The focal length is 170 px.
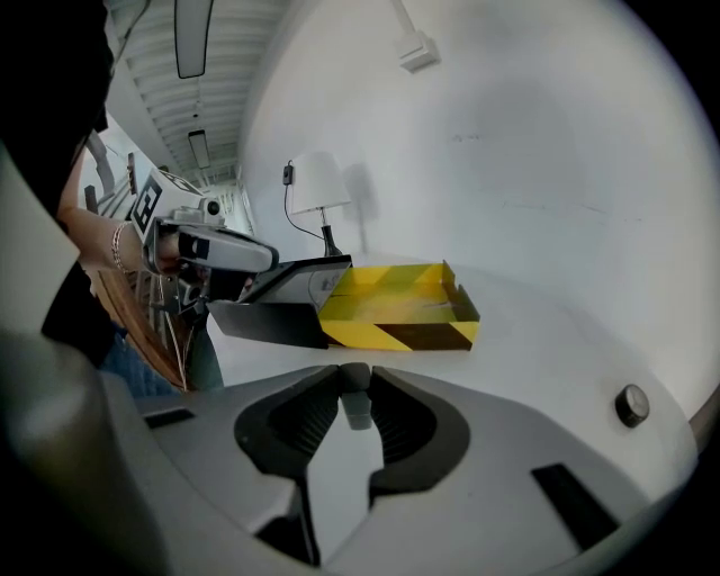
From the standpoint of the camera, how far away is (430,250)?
471 mm

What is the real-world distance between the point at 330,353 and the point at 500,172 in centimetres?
47.6

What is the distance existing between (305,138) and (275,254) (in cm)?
92.1

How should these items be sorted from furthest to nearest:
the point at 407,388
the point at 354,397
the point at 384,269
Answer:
the point at 384,269, the point at 354,397, the point at 407,388

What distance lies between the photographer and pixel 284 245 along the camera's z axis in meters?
1.632

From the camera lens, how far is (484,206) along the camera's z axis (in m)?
0.312

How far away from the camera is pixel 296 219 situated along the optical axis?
1.137 m

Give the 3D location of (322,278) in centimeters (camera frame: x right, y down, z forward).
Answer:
(-7.1, -1.1, 32.5)

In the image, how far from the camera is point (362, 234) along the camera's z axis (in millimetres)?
670

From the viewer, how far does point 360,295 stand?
0.355 m

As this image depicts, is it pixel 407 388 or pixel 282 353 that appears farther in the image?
pixel 282 353

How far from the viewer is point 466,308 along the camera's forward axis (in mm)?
206

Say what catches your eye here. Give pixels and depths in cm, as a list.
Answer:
- black lid (269, 321): 23.8 cm
- box (396, 302): 31.3 cm
- small grey tube (353, 396): 10.2 cm
- white tabletop (506, 361): 15.7 cm

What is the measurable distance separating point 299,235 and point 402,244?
906mm

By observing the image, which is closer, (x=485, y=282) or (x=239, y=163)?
(x=485, y=282)

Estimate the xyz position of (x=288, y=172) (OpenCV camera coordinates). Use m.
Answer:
(-0.208, -0.332, 0.428)

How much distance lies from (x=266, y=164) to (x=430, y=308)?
70.01 inches

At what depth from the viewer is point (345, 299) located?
34.8 centimetres
